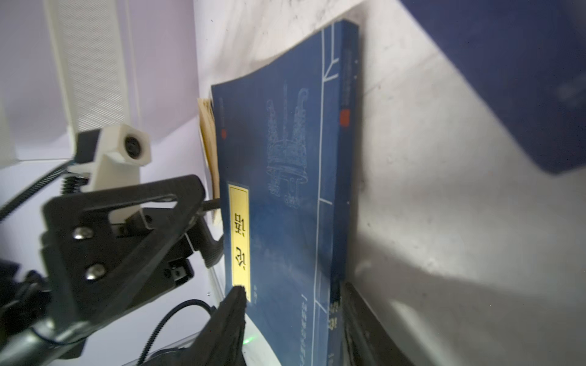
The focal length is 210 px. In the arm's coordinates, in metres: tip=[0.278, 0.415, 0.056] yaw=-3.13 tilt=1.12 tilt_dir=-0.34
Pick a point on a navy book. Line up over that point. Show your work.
Navy book: pixel (283, 111)
Spot straight below the gripper: (318, 283)
Gap right in the image: about -0.024 m
Gap up in the image: about 0.080 m
Image right, in the arm's axes = (cos(yaw), sin(yaw)) = (cos(-3.13), sin(-3.13)) = (-1.000, -0.012)
Image up, in the arm's axes = (-sin(yaw), cos(yaw)) = (0.012, -1.000)
Move = gap right * image right + gap up * image up = -0.024 * (-1.000, -0.012) + 0.080 * (0.012, -1.000) = (0.025, -0.080) m
Target = tip + move = (0.278, 0.415) + (0.025, -0.080) = (0.303, 0.335) m
Distance to move = sqrt(0.025^2 + (-0.080)^2) = 0.084 m
Already lined up (within 0.02 m)? 0.084 >= 0.02, so no
